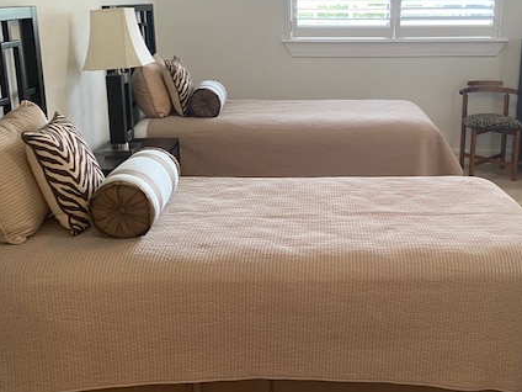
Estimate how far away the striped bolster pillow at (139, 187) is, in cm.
179.0
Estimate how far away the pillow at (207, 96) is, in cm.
354.9
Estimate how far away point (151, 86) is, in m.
3.514
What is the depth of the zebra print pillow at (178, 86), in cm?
359.8
